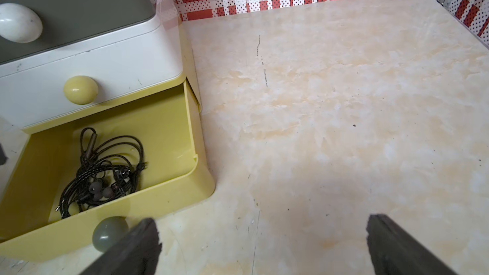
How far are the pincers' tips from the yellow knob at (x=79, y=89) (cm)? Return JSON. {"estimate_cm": 24.0}
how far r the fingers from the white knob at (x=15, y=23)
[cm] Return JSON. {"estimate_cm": 24.1}
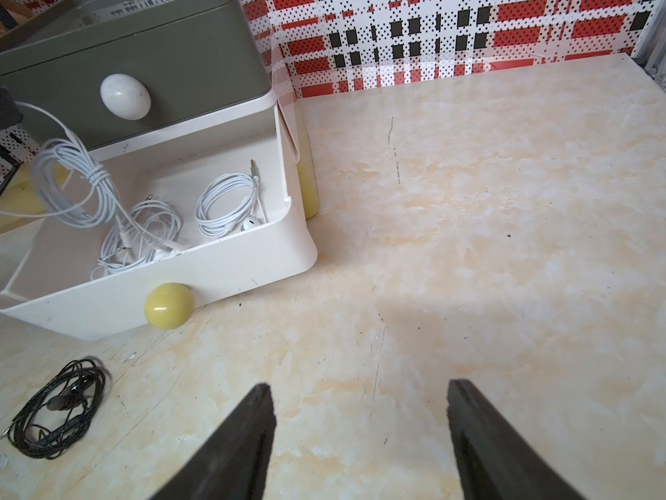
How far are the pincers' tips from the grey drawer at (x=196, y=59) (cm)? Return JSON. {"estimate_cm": 24.9}
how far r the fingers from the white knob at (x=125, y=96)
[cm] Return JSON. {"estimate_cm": 24.8}
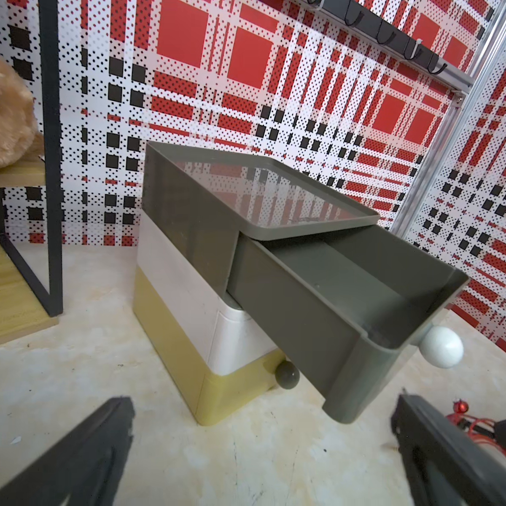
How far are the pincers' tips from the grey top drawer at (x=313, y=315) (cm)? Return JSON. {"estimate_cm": 8.6}
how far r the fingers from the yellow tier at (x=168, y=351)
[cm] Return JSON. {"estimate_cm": 25.8}
